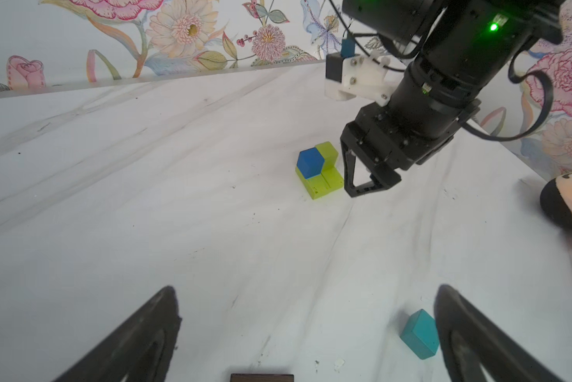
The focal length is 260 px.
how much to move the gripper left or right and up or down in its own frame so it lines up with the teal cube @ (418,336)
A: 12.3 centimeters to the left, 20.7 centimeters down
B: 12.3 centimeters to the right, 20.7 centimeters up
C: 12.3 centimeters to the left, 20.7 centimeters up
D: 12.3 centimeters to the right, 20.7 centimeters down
D

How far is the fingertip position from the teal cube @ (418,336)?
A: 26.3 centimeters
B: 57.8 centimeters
A

